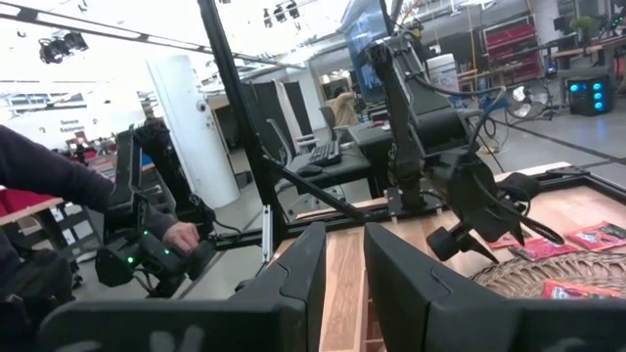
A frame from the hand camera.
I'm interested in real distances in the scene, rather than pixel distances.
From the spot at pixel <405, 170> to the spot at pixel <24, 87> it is 4.70 meters.
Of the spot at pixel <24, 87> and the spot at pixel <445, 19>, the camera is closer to the spot at pixel <24, 87>.
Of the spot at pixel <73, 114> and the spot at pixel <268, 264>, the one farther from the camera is the spot at pixel <73, 114>.
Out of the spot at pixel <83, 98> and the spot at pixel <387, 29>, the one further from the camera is the spot at pixel <83, 98>.
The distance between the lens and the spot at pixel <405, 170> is 0.75 meters.
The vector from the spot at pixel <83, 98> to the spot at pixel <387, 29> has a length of 4.41 meters.
